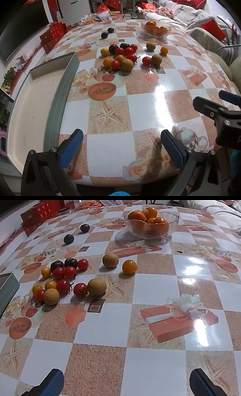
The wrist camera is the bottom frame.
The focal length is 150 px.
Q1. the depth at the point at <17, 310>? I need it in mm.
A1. 226mm

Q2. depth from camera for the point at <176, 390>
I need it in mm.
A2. 117mm

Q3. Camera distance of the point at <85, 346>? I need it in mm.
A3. 165mm

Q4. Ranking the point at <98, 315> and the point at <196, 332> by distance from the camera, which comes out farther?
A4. the point at <98, 315>

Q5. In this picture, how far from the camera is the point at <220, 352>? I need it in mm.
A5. 137mm

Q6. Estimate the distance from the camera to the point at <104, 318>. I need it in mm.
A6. 189mm

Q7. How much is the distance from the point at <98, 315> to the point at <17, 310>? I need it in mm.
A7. 163mm

